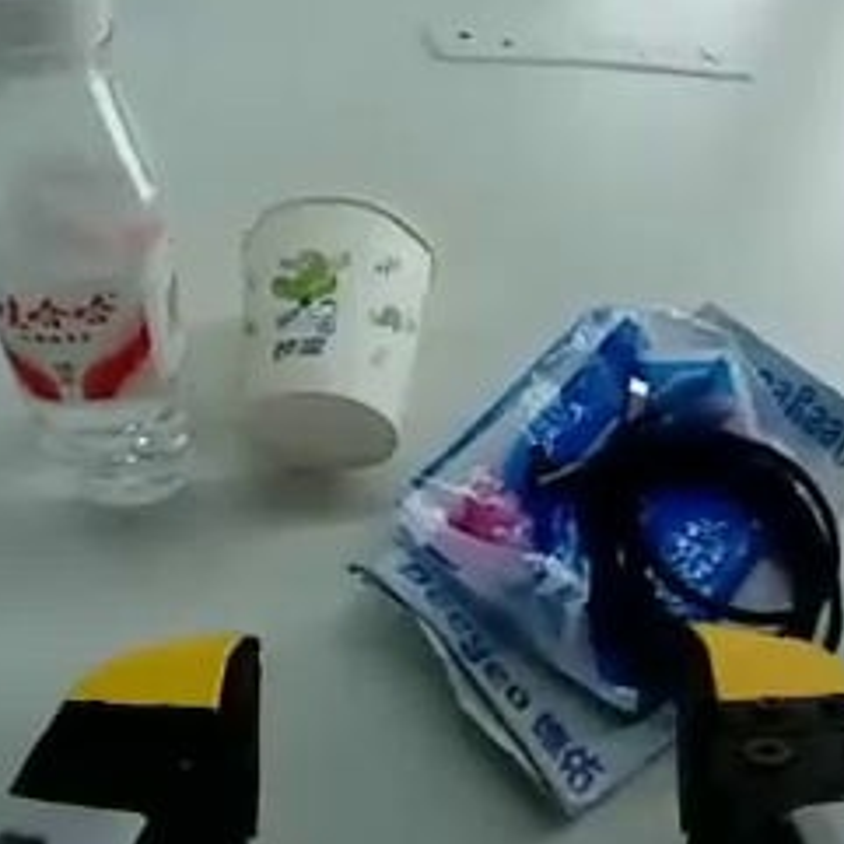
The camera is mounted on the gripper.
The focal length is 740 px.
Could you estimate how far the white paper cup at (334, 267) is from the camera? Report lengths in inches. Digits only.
9.5
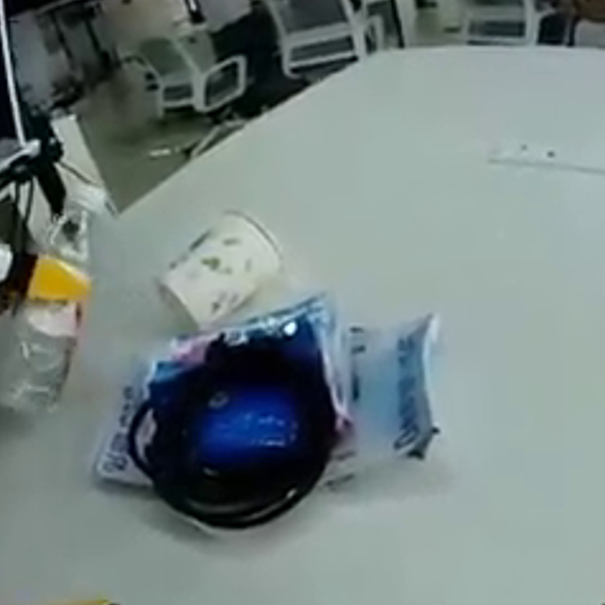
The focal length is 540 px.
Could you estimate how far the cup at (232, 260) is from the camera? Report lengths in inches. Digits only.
14.5
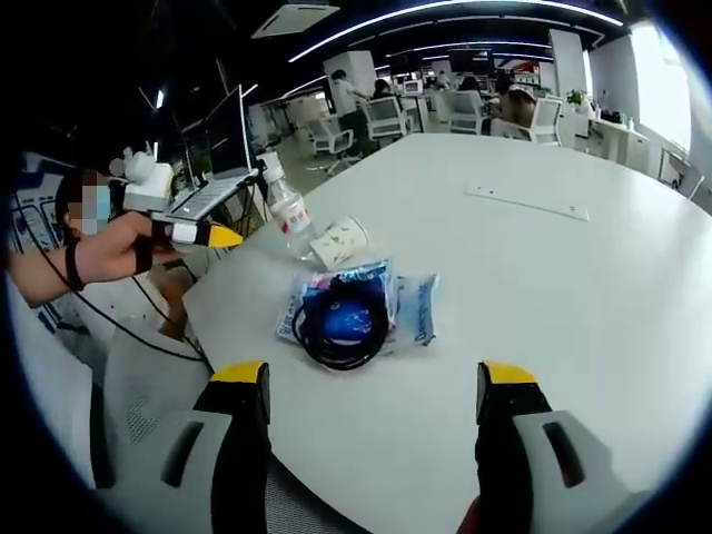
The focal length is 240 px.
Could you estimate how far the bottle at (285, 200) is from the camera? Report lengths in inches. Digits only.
13.7
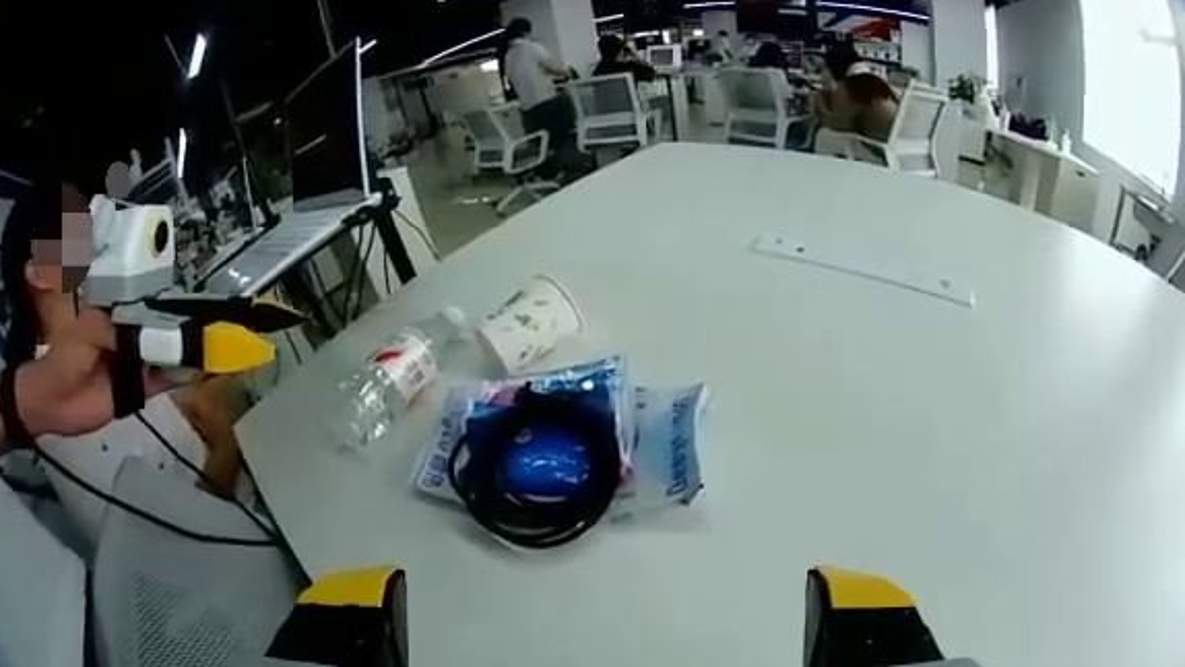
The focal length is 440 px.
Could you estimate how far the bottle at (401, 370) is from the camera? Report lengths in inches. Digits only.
14.3
